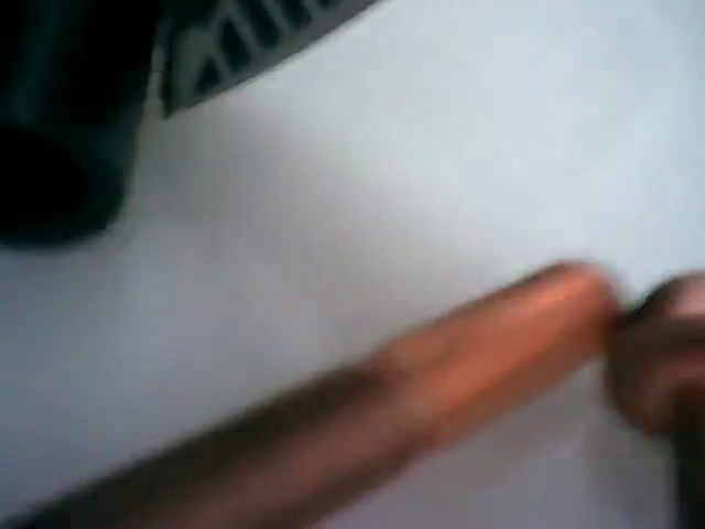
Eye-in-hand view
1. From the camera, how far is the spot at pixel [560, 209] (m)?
0.123m
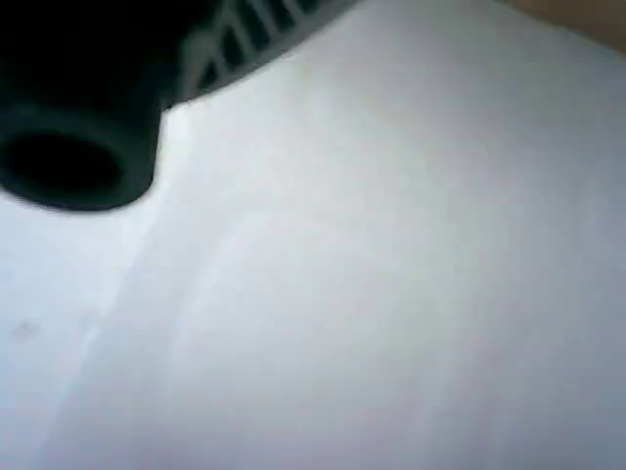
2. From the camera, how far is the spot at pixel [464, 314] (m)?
0.236m
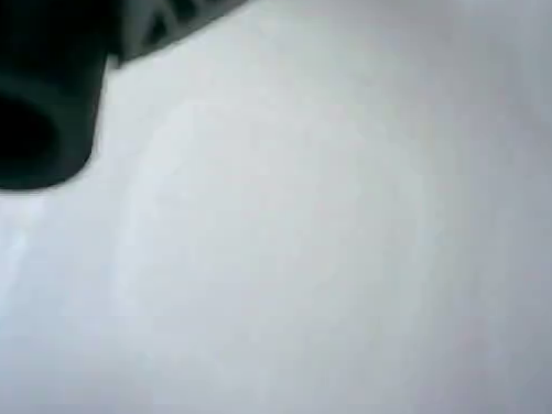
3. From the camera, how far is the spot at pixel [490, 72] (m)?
0.180m
